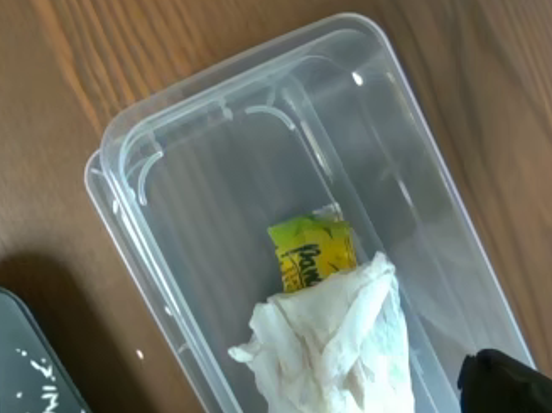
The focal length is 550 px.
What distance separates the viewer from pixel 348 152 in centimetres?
32.3

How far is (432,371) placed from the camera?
14.44 inches

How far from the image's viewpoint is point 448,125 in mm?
384

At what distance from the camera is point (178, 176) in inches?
12.26

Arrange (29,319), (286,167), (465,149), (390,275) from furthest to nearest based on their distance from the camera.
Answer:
(465,149), (286,167), (390,275), (29,319)

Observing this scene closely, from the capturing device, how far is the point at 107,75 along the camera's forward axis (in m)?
0.299

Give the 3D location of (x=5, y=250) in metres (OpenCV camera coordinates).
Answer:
(-0.144, 0.023, 0.279)

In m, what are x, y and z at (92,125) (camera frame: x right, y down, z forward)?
(-0.103, -0.045, 0.296)

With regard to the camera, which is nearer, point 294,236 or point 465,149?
point 294,236

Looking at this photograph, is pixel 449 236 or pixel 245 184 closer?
pixel 449 236

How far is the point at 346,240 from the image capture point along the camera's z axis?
1.055 feet

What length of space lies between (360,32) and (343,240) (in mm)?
126

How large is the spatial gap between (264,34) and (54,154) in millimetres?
144

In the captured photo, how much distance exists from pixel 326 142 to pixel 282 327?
115mm

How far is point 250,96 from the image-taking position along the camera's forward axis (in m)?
0.321

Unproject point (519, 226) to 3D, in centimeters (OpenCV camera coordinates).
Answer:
(17.1, 1.4, 40.5)

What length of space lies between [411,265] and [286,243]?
7.7 centimetres

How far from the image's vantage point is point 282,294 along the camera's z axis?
30.7 cm

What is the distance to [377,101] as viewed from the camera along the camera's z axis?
0.266 m

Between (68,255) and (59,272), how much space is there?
0.010 m

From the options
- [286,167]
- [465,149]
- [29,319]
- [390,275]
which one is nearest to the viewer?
[29,319]

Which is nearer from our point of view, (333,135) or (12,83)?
(12,83)

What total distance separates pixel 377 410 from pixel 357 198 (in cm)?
12.4
